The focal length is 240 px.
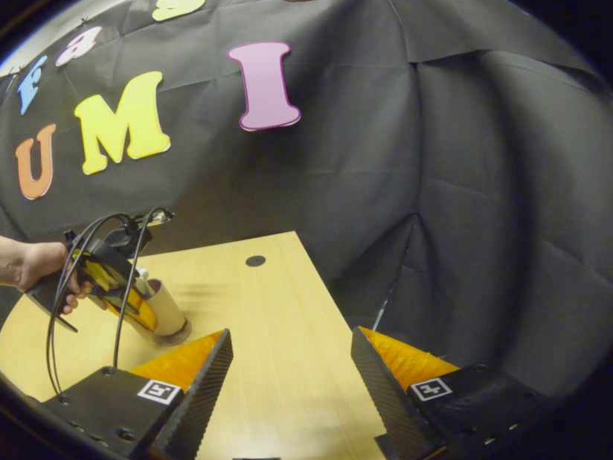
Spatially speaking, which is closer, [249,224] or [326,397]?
[326,397]

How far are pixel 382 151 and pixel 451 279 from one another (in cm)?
51.7

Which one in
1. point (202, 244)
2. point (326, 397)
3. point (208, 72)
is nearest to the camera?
point (326, 397)

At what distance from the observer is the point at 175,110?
21.69 inches

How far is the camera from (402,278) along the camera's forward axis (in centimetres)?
88.8

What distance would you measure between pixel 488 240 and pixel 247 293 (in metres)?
0.65

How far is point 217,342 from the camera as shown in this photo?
12.2 cm

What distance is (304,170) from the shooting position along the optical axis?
2.286 ft

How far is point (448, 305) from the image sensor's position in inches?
26.37

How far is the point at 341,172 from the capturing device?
718mm

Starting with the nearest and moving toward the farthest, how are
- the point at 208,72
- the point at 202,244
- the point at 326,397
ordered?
the point at 326,397
the point at 208,72
the point at 202,244

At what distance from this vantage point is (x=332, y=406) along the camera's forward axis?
249 millimetres

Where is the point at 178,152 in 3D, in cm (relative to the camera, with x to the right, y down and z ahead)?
(-37.8, -26.4, 60.3)

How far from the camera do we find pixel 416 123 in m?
0.66

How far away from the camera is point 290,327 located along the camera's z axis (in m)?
0.41

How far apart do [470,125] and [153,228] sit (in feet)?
3.37

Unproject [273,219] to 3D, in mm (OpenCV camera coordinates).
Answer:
(-104, -36, 749)

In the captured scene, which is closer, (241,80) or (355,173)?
(241,80)

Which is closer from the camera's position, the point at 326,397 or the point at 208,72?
the point at 326,397

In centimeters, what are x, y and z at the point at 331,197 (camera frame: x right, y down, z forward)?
(7.9, -11.6, 74.8)

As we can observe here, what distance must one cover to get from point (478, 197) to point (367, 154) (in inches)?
14.63

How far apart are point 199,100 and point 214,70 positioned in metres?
0.12

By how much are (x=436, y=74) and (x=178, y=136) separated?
2.737ft
